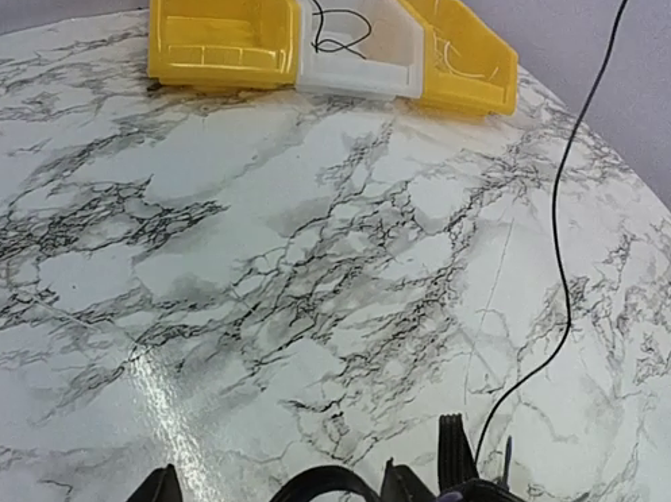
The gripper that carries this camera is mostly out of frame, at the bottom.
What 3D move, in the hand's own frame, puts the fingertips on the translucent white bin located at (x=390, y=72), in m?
0.099 meters right, 0.077 meters up, 0.346 meters forward

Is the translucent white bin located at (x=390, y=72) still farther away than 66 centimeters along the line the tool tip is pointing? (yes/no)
No

